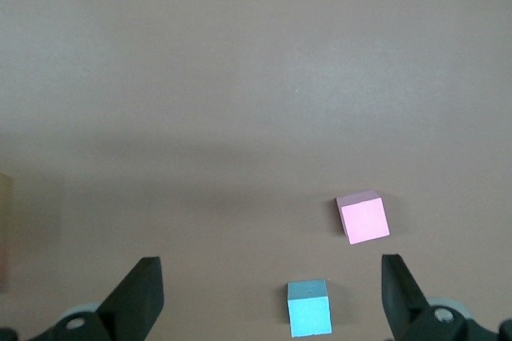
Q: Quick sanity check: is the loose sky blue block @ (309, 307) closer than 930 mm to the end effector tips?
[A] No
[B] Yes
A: B
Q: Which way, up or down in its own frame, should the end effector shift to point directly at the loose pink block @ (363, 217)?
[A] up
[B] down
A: B
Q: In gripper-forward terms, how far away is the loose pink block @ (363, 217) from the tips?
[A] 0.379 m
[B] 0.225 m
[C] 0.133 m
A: A
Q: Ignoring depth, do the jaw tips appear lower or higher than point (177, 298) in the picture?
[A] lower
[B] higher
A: B
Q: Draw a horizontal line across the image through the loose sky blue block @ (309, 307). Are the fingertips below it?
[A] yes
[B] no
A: B
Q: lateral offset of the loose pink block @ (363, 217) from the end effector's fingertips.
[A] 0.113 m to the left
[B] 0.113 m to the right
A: B
